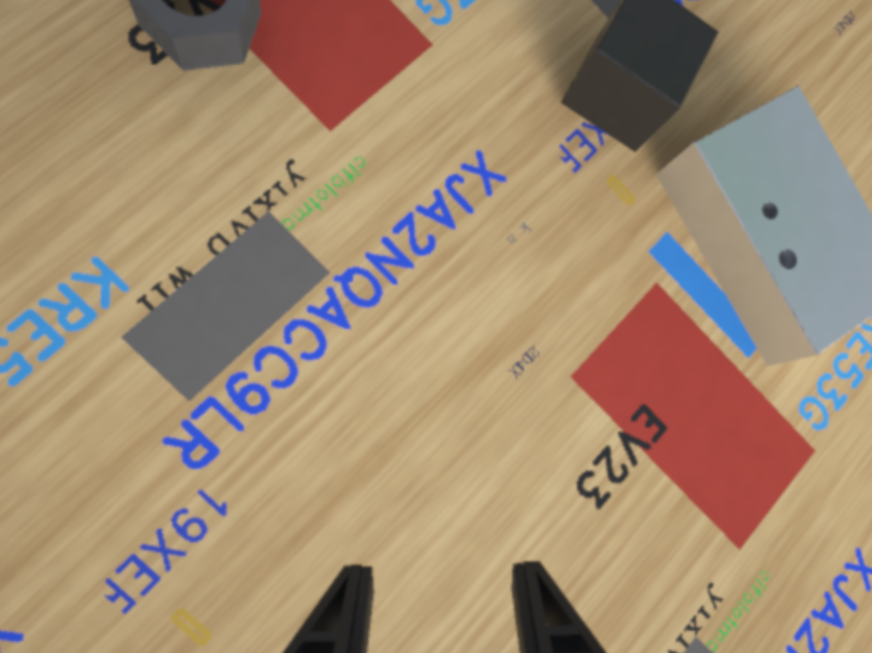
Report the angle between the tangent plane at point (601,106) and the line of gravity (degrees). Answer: roughly 0 degrees
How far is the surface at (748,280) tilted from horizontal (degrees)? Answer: roughly 90 degrees
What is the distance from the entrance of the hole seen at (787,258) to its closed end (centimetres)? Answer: roughly 0.6 cm
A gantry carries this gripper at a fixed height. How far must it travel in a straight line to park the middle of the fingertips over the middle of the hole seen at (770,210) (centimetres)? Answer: roughly 16.1 cm
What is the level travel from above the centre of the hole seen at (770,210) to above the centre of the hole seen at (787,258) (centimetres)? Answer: roughly 1.7 cm
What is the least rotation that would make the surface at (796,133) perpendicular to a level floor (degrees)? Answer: roughly 90 degrees
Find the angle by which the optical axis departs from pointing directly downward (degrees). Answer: roughly 15 degrees
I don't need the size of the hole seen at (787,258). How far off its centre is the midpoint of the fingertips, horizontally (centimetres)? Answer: roughly 15.5 cm
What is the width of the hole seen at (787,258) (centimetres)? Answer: roughly 0.7 cm
